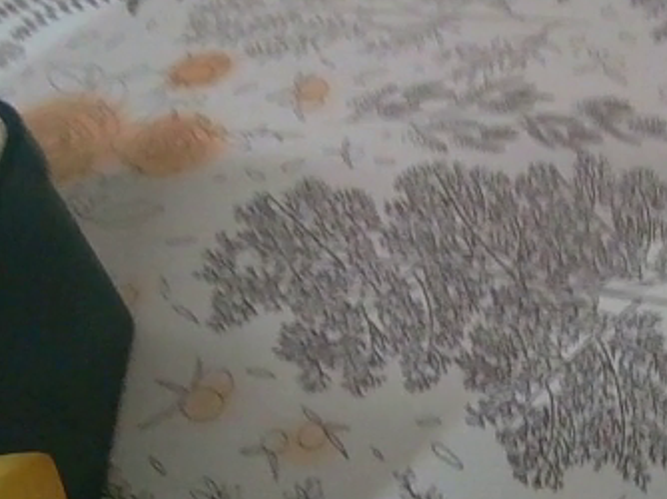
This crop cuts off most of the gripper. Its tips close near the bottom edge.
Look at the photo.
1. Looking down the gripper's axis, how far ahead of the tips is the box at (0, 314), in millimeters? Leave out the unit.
51
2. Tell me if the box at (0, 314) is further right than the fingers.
no
